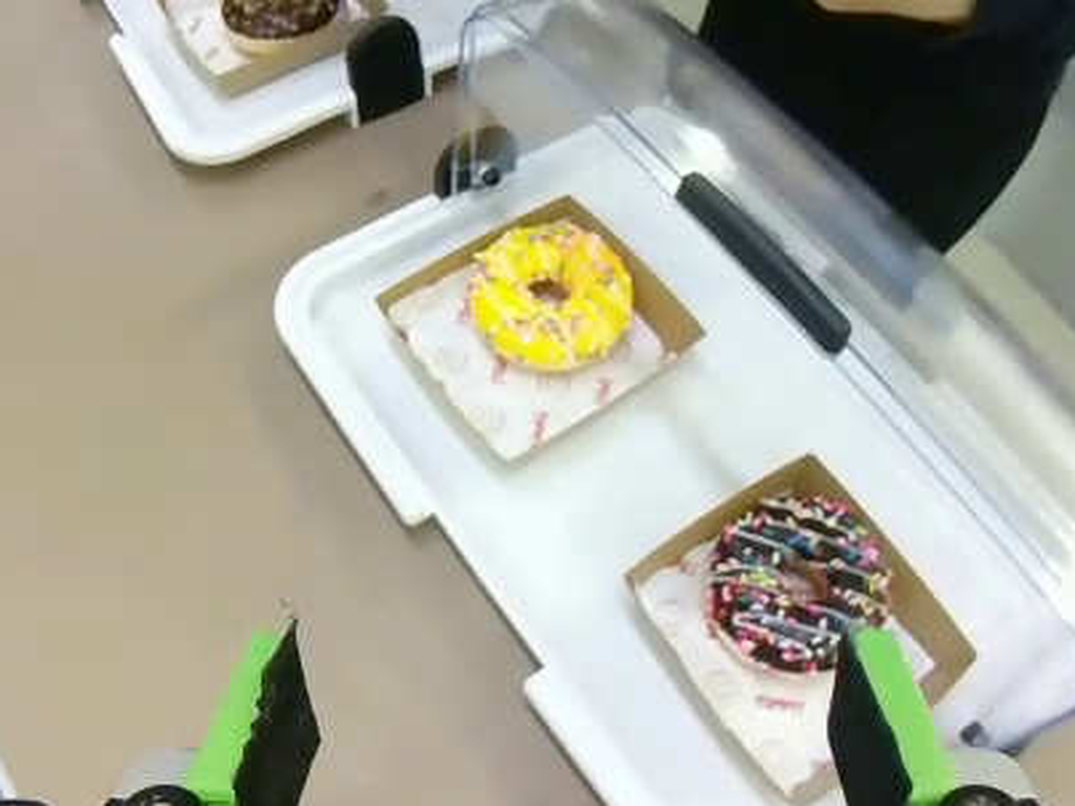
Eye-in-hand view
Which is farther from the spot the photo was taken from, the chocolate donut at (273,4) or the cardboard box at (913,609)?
The chocolate donut
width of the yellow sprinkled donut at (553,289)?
0.092 metres
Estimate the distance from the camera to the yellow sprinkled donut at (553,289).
0.564 metres
